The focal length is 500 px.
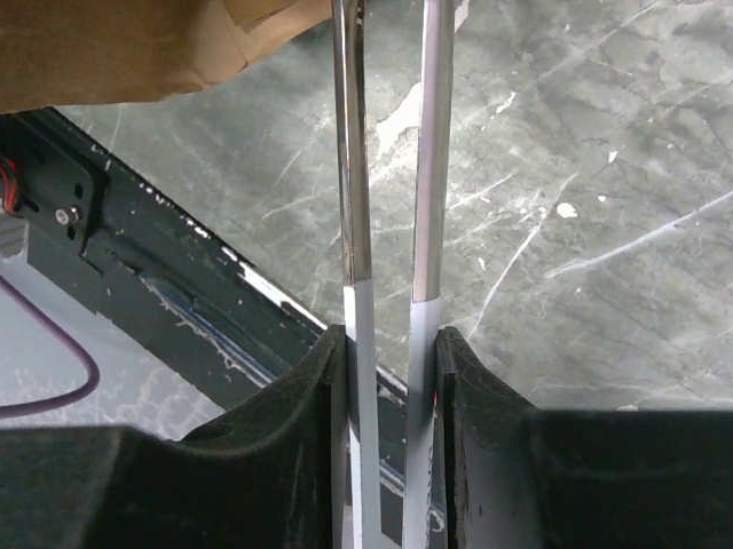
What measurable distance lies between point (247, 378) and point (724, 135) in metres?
0.289

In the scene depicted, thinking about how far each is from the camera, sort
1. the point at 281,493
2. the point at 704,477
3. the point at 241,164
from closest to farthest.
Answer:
the point at 704,477
the point at 281,493
the point at 241,164

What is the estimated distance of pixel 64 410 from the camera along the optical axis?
0.456 meters

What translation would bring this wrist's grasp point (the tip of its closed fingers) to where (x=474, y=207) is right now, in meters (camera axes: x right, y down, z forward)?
(0.040, -0.049, 0.076)

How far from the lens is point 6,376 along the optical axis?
47.5 centimetres

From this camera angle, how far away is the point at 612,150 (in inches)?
7.47

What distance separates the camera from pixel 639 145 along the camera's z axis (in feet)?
0.605

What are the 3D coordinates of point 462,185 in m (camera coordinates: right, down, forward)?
(0.044, -0.040, 0.224)

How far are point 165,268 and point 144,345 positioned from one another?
7.1cm

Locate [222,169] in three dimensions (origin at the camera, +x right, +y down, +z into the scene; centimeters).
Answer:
(-7.8, -5.7, 28.0)

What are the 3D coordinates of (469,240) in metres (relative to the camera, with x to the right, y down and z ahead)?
(0.049, -0.016, 0.233)

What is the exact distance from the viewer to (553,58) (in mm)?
187

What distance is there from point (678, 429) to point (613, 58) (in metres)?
0.187

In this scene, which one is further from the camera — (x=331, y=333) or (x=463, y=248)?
(x=463, y=248)

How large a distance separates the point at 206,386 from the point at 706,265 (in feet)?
1.008

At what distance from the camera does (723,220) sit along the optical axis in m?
0.181

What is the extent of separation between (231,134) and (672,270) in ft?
0.732

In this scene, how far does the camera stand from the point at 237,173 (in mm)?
277

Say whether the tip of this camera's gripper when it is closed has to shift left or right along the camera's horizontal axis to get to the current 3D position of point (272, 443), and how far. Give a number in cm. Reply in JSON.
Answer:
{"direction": "left", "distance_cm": 2.1}

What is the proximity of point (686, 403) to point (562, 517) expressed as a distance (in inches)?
9.28

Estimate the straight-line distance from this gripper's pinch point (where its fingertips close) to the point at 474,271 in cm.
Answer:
10.0

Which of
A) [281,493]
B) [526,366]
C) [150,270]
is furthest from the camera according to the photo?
[150,270]

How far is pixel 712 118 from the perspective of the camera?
170 millimetres

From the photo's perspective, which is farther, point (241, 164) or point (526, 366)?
point (241, 164)

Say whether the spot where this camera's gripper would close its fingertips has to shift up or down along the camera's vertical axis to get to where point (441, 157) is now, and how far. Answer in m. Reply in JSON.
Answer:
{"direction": "up", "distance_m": 0.049}

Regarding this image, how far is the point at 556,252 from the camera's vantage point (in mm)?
216

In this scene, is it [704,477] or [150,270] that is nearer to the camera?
[704,477]
